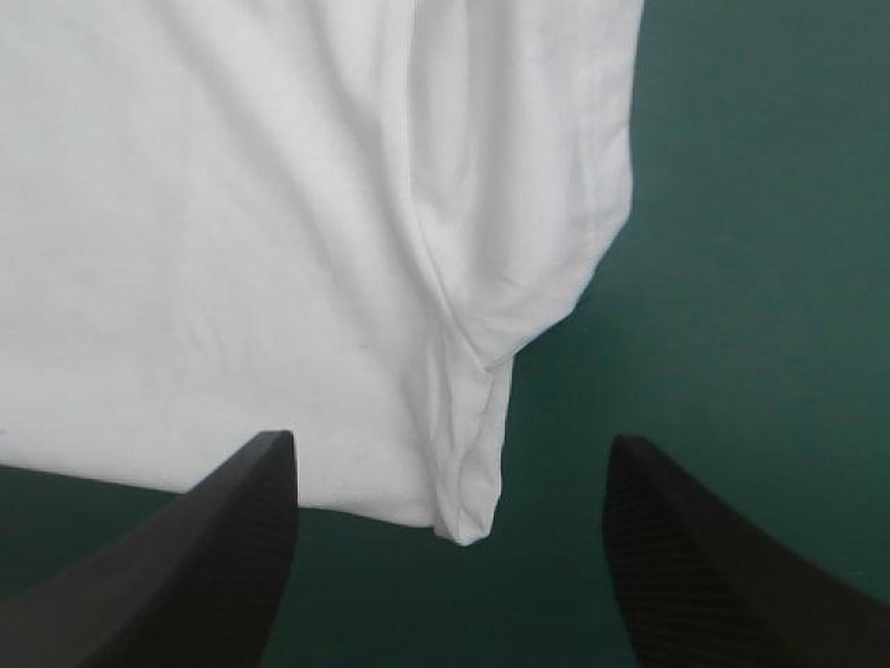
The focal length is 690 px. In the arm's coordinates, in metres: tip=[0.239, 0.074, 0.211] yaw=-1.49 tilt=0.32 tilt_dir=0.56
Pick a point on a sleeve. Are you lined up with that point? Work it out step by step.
Sleeve: at (520, 84)
Spot straight below the gripper: (497, 364)
Gap right in the image ~ 0.005 m
Gap up in the image ~ 0.096 m
Image right, in the arm's axes = (cos(yaw), sin(yaw)) = (cos(-1.49), sin(-1.49)) = (0.081, -0.997)
Image up, in the arm's axes = (-sin(yaw), cos(yaw)) = (0.997, 0.081)
Move = gap right * image right + gap up * image up = 0.005 * (0.081, -0.997) + 0.096 * (0.997, 0.081) = (0.096, 0.003) m
Target = tip + move = (0.239, 0.074) + (0.096, 0.003) = (0.335, 0.077) m
Length of the move = sqrt(0.096**2 + 0.003**2) = 0.096 m
Lined up (within 0.02 m)? 0.096 >= 0.02, so no
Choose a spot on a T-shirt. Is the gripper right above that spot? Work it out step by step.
T-shirt: at (303, 216)
Spot straight below the gripper: (497, 364)
Gap right in the image ~ -0.071 m
Gap up in the image ~ 0.051 m
Image right, in the arm's axes = (cos(yaw), sin(yaw)) = (cos(-1.49), sin(-1.49)) = (0.081, -0.997)
Image up, in the arm's axes = (-sin(yaw), cos(yaw)) = (0.997, 0.081)
Move = gap right * image right + gap up * image up = -0.071 * (0.081, -0.997) + 0.051 * (0.997, 0.081) = (0.045, 0.075) m
Target = tip + move = (0.239, 0.074) + (0.045, 0.075) = (0.284, 0.149) m
Length of the move = sqrt(0.045**2 + 0.075**2) = 0.087 m
Lined up (within 0.02 m)? 0.087 >= 0.02, so no
